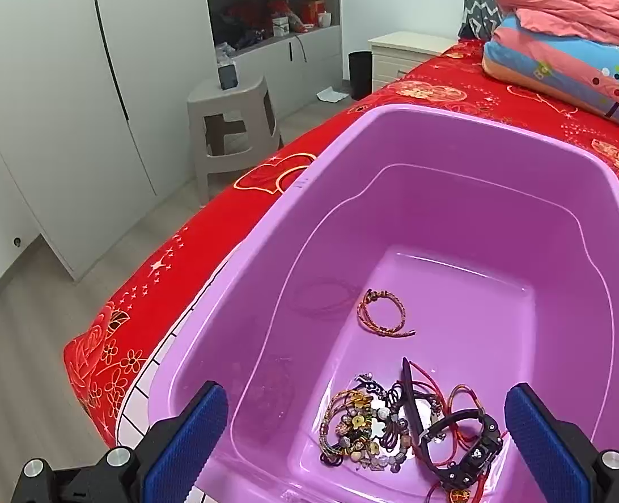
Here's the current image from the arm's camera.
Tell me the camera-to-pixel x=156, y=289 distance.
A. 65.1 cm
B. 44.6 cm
B. 44.6 cm
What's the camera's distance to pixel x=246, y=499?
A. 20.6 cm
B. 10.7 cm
B. 10.7 cm
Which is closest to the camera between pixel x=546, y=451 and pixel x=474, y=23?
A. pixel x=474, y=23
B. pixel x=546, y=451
B. pixel x=546, y=451
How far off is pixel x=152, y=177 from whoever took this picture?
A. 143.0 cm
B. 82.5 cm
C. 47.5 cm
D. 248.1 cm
A. 143.0 cm
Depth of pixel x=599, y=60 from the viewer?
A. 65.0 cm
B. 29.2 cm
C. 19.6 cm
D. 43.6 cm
A. 65.0 cm
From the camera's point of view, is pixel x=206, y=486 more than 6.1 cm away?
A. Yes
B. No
A. Yes
